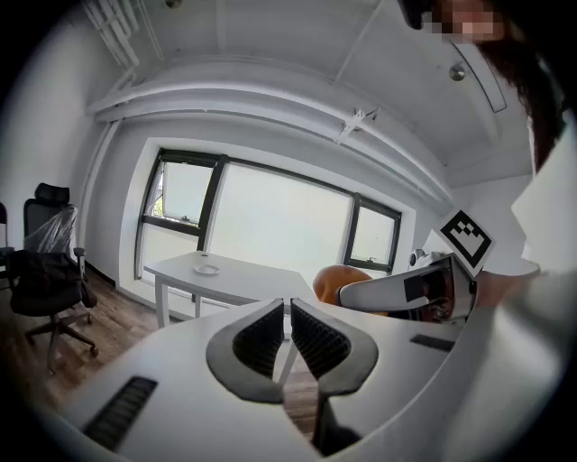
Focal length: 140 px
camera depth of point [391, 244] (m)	1.78
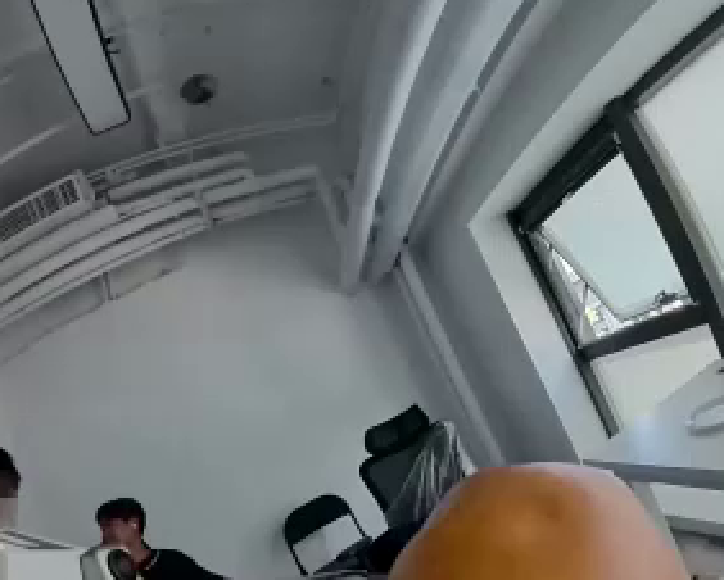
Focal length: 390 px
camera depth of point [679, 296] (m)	1.39
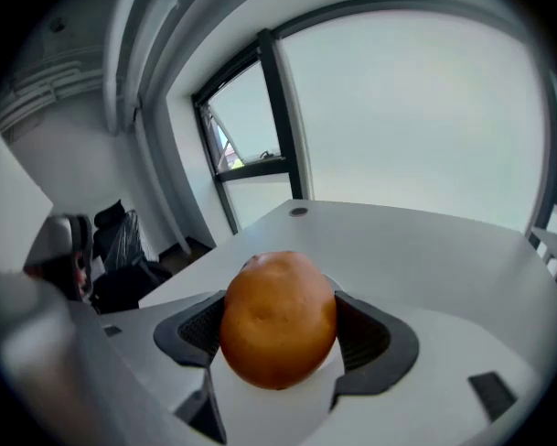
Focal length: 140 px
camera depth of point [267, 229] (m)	0.40
